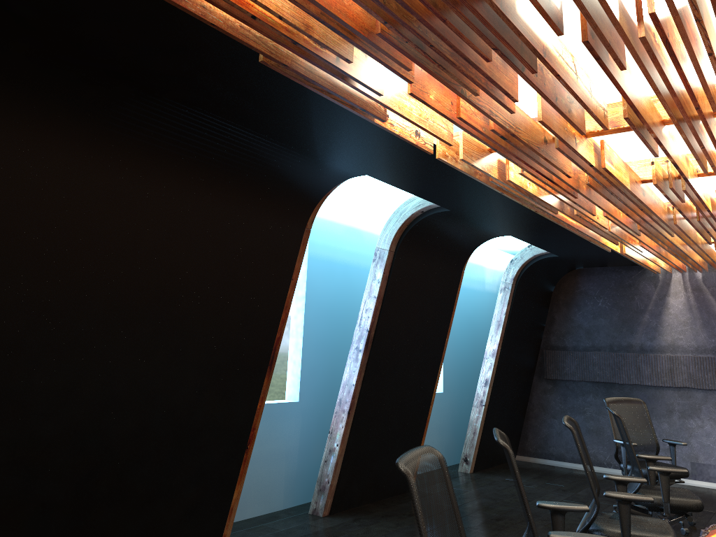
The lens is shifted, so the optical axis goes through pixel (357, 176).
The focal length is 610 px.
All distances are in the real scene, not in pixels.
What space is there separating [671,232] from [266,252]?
4.24 metres

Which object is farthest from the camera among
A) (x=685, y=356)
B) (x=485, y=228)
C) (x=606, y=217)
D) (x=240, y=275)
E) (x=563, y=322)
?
(x=563, y=322)

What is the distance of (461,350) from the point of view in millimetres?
9969

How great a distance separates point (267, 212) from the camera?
4.98 meters

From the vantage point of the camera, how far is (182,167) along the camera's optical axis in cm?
426

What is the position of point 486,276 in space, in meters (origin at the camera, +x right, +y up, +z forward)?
(2.32, -1.81, 11.09)

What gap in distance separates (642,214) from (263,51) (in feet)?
14.3

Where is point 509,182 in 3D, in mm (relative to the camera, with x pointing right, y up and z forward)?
(1181, -44, 4782)

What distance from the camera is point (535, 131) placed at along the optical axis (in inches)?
156

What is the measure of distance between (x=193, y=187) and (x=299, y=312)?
3.09 metres

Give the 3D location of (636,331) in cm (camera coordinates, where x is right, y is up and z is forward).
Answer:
(426, -236, 937)

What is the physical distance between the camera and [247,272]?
491cm

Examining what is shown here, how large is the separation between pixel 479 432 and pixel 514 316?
5.68ft

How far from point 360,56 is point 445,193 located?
2.75 m

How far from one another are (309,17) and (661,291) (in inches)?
338

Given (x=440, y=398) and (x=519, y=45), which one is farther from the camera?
(x=440, y=398)

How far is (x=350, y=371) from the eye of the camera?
250 inches

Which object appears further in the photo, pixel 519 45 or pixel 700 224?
pixel 700 224

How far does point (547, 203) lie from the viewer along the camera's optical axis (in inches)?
208

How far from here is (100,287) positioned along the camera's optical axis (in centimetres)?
395

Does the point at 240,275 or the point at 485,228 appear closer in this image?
the point at 240,275

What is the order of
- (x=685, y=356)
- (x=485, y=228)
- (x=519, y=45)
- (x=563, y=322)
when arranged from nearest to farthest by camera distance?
(x=519, y=45) → (x=485, y=228) → (x=685, y=356) → (x=563, y=322)

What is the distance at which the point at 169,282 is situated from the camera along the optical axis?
435 cm
